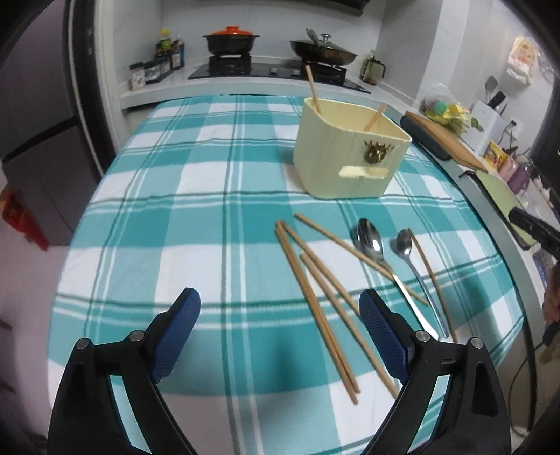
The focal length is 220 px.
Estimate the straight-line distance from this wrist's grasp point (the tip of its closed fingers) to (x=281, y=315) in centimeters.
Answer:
9.6

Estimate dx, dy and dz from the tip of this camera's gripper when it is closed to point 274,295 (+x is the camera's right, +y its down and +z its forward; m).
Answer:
(-0.003, 0.034, 0.095)

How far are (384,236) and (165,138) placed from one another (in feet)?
1.582

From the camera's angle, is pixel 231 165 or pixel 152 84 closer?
pixel 231 165

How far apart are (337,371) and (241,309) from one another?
118mm

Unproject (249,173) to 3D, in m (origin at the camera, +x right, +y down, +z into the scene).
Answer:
(-0.048, -0.097, 0.349)

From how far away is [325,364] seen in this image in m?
0.181

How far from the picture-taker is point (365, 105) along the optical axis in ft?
2.243

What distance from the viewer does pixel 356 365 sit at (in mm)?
181

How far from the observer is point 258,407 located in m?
0.149

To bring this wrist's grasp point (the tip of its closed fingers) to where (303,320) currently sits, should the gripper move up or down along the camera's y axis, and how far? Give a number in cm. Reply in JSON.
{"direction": "down", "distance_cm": 5.7}

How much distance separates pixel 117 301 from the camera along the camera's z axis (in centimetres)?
18.8

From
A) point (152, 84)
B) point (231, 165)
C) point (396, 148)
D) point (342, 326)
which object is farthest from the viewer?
point (152, 84)

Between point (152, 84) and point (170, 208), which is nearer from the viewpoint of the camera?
point (170, 208)

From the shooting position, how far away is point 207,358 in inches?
6.83

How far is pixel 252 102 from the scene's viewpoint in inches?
22.56

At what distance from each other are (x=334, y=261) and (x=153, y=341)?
22.9cm

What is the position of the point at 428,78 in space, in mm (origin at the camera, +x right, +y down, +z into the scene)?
(700, -712, 626)

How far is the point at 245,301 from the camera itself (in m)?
0.217

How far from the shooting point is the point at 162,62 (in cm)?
60.2

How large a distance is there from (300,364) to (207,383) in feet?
0.299

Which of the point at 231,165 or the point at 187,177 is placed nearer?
the point at 187,177

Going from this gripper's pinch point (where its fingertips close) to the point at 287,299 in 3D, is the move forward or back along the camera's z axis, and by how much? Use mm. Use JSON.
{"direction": "forward", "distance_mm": 93}

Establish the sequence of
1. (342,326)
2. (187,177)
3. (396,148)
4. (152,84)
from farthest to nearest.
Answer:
(152,84)
(187,177)
(396,148)
(342,326)

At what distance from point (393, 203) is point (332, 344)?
27.7cm

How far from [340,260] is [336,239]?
3.0 centimetres

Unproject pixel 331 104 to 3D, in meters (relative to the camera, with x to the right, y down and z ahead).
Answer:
(0.091, -0.218, 0.318)
